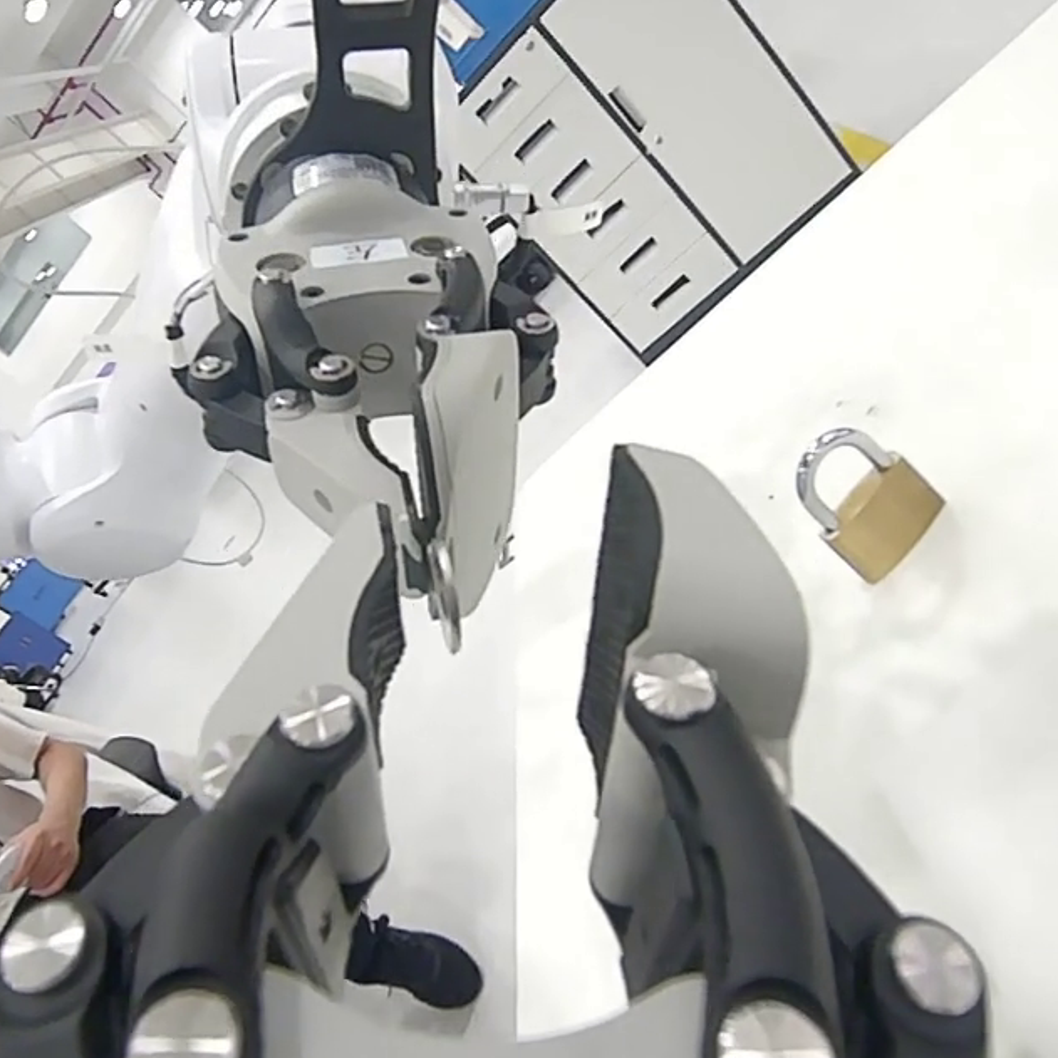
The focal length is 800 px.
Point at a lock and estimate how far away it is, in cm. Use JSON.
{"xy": [871, 500], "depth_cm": 31.3}
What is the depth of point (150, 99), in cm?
619.5
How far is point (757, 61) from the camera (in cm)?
190.8
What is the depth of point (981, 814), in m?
0.236
